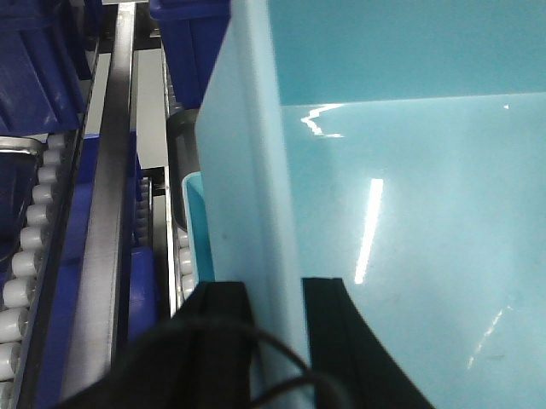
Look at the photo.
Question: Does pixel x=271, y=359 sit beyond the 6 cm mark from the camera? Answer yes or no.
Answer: Yes.

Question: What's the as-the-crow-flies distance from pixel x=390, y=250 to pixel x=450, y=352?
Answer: ~5.2 cm.

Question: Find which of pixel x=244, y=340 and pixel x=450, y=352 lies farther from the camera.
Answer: Pixel x=450, y=352.

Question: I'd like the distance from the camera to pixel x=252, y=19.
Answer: ~9.1 cm.

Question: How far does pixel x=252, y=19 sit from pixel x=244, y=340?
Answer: ~7.0 cm.

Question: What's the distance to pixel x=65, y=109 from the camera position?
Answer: ~57.2 cm.

